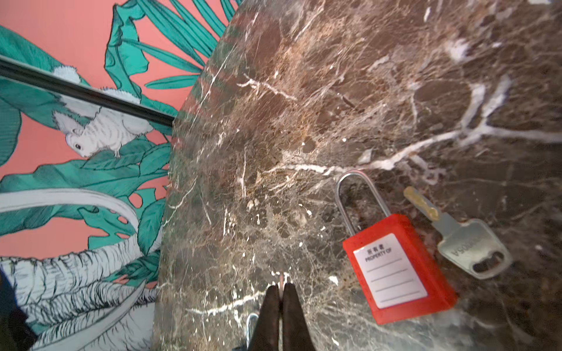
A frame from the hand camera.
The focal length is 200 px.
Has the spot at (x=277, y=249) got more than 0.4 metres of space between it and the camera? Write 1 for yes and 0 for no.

0

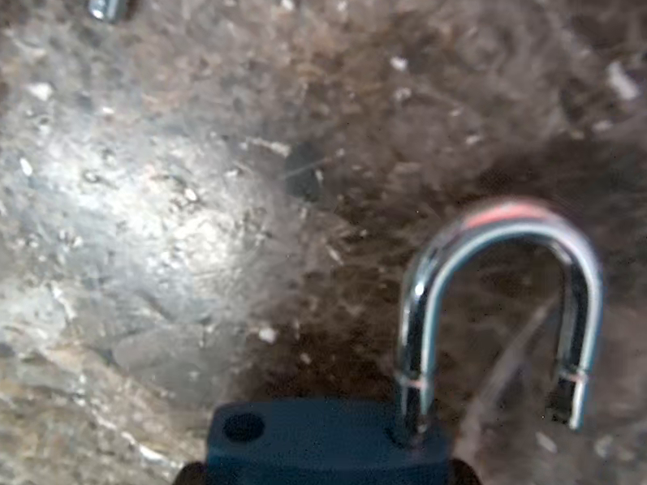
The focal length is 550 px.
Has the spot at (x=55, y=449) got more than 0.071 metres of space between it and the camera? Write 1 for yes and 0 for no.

1

